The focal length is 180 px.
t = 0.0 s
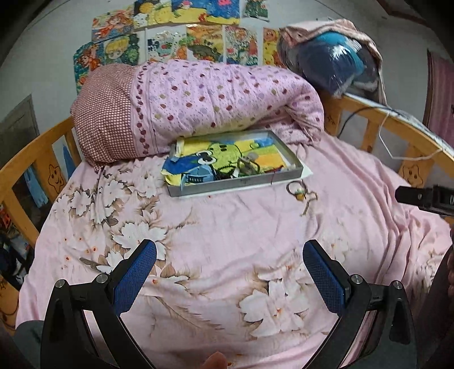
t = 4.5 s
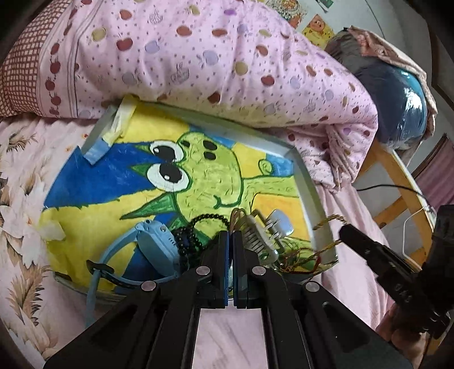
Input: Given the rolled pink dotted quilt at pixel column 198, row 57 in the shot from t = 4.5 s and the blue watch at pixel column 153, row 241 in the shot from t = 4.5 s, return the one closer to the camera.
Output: The blue watch.
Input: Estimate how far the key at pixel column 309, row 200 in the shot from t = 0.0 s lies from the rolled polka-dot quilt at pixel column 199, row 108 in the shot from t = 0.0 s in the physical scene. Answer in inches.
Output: 15.8 in.
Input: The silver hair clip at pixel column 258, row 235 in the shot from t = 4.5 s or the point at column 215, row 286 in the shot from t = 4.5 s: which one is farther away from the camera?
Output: The silver hair clip at pixel column 258, row 235 in the shot from t = 4.5 s.
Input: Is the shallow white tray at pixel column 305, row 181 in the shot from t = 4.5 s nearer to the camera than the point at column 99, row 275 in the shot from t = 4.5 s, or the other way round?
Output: The point at column 99, row 275 in the shot from t = 4.5 s.
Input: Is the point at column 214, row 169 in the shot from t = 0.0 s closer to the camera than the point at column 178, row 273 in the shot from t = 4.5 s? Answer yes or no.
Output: No.
